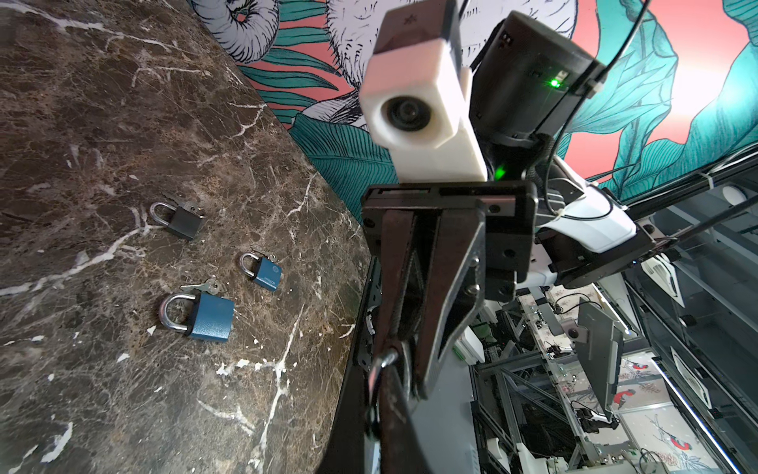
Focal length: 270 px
Ignoring the half of the frame that the small key @ x=211, y=287 is in, which half remains to look at, left or right? -> right
In top-left-origin pixel coordinates, is the y of the small black padlock @ x=188, y=218 minus the y of the blue padlock @ x=209, y=323 positive or negative? -> negative
Which way does the blue padlock @ x=209, y=323 travel if it's shoved outward, away from the photo's middle, right or left? -> left
Say someone nudges the small black padlock @ x=188, y=218 straight toward the middle of the picture. Would it slide left or right? -> right
